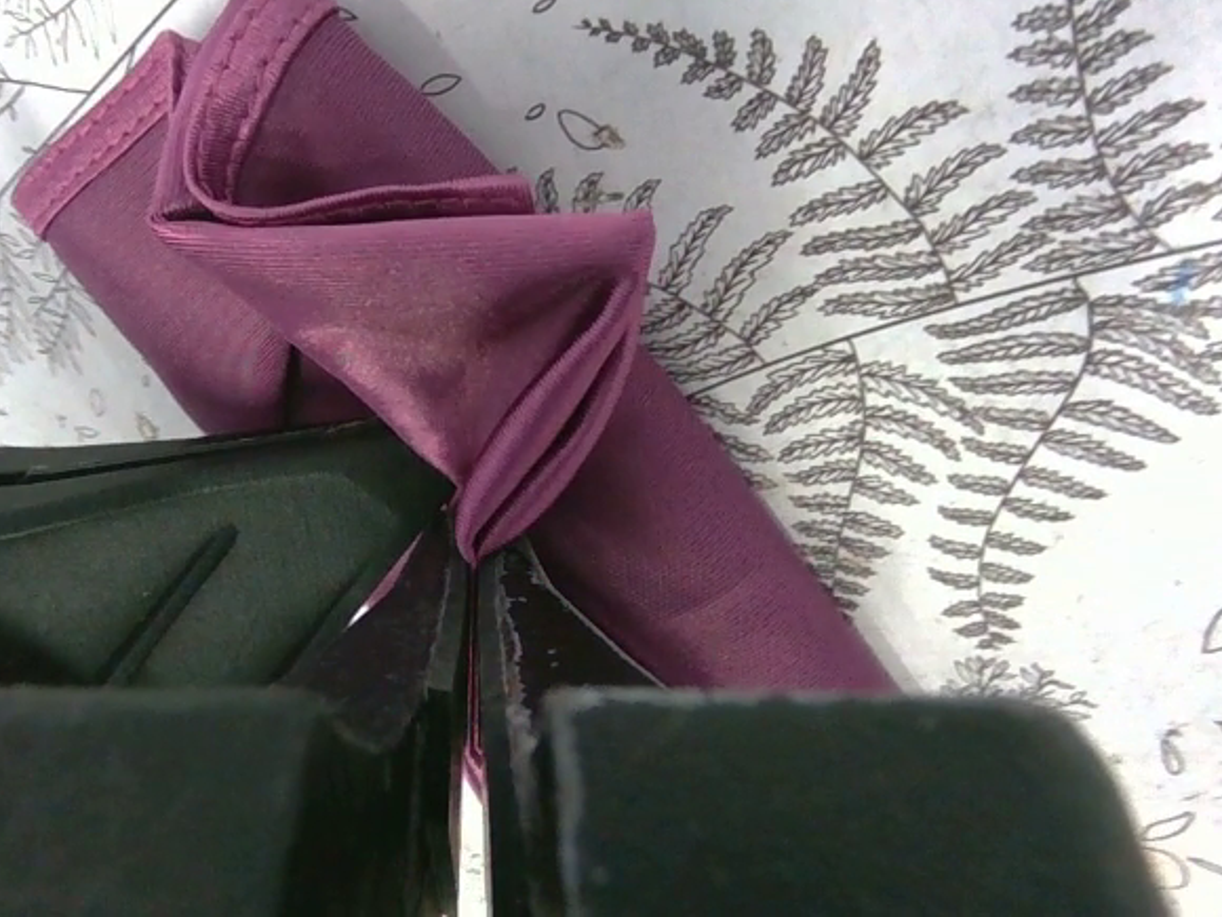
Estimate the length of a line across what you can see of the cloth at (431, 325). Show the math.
True span ≈ 13.3 cm
Edges: (106, 96), (849, 619)
Span in the image = √((849 − 106)² + (619 − 96)²) = 909 px
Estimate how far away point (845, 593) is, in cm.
13.3
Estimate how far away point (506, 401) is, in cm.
11.8
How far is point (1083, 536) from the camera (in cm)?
11.2
